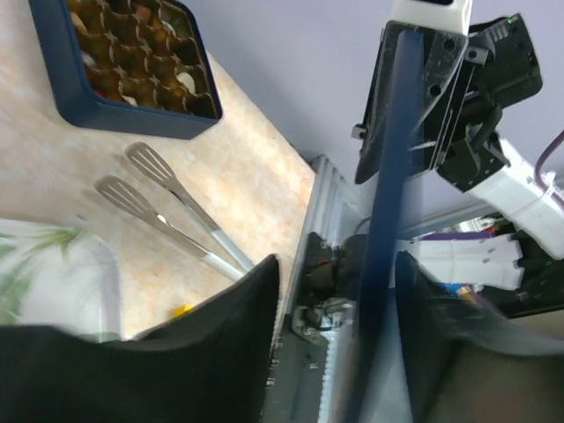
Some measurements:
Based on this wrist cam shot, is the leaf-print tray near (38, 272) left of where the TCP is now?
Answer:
yes
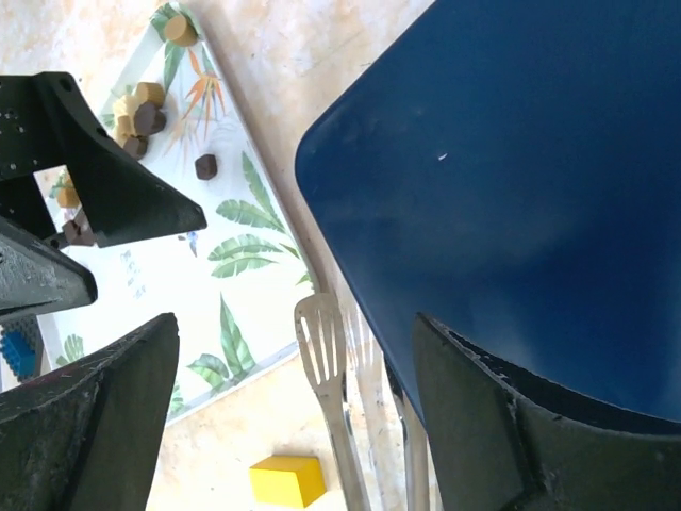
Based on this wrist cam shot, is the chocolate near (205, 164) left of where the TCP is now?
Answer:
yes
